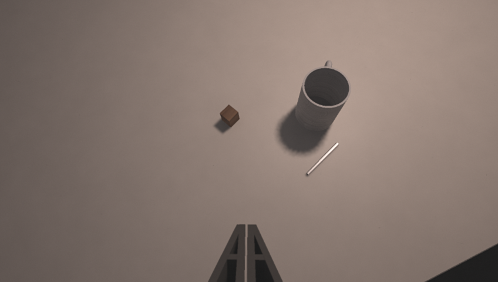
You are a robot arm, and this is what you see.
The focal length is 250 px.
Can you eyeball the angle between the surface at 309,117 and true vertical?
around 0°
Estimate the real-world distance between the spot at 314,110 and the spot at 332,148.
around 95 mm
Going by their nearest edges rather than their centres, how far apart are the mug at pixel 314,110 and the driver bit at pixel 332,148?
around 33 mm
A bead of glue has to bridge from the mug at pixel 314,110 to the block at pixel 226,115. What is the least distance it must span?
around 109 mm
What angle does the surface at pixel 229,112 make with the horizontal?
around 0°
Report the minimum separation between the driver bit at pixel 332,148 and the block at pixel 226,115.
around 164 mm
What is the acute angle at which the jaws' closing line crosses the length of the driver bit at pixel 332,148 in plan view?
around 44°
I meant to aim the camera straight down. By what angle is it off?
around 20°
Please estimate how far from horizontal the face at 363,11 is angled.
around 0°
